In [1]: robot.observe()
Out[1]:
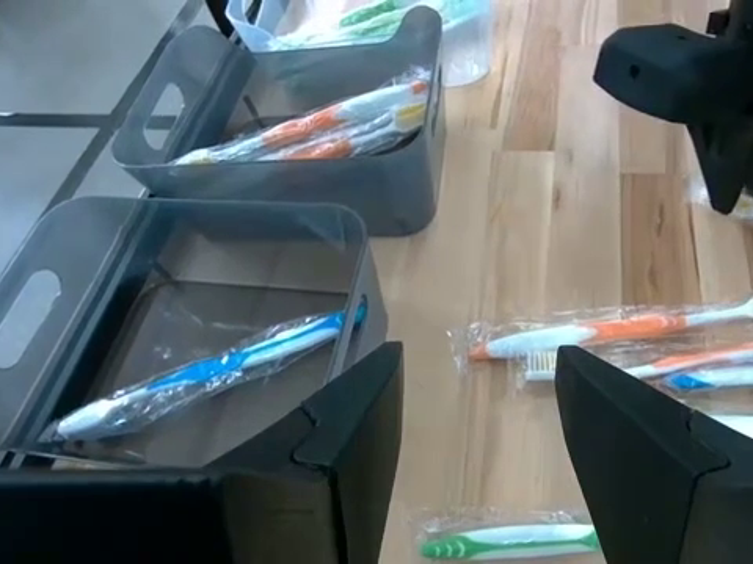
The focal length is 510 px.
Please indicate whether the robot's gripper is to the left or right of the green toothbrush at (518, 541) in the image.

Left

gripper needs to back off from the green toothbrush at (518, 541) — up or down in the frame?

Up

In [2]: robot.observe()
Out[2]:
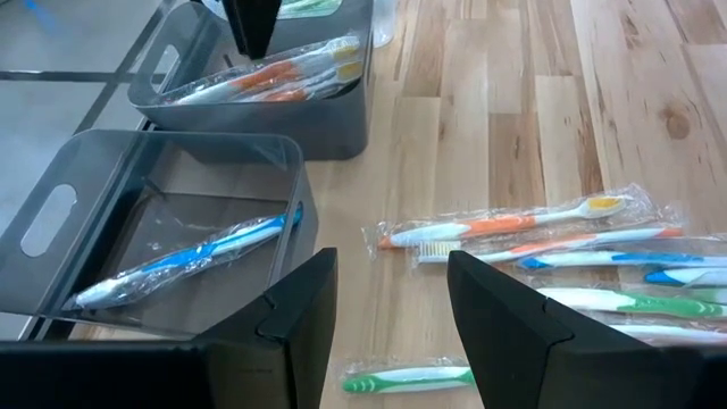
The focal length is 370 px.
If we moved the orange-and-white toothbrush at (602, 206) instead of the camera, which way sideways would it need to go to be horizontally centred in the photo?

Left

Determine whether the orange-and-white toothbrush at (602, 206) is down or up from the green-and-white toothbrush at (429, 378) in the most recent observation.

Up

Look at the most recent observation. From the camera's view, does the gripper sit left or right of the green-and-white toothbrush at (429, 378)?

Left

